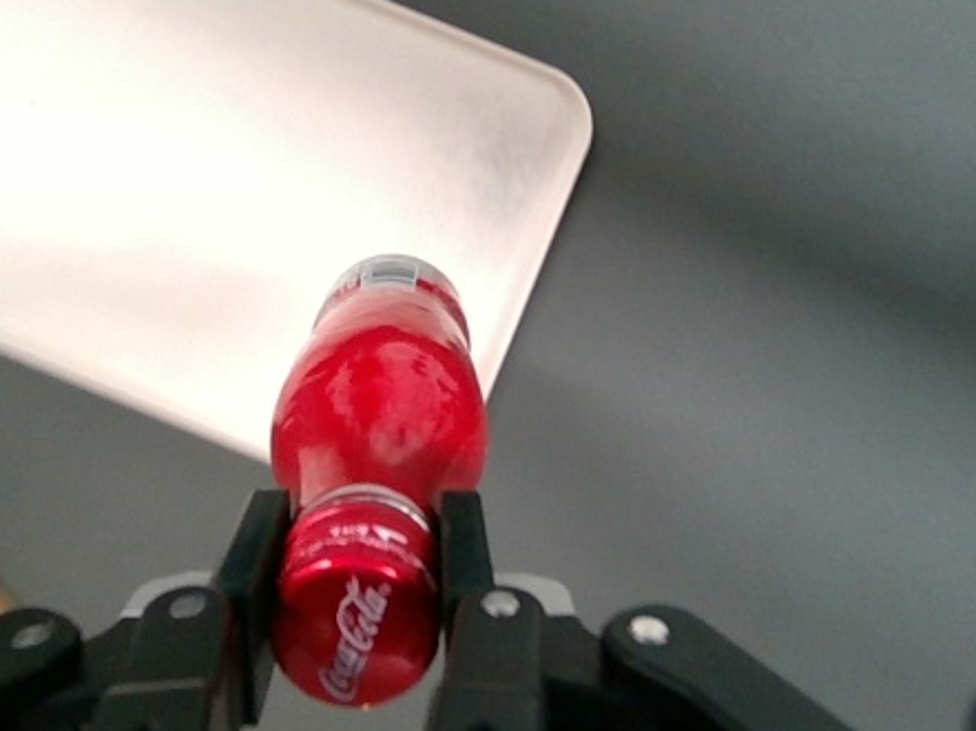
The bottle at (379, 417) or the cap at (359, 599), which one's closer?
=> cap
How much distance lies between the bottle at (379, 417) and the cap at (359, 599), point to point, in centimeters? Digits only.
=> 4.3
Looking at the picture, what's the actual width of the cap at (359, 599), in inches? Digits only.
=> 0.9
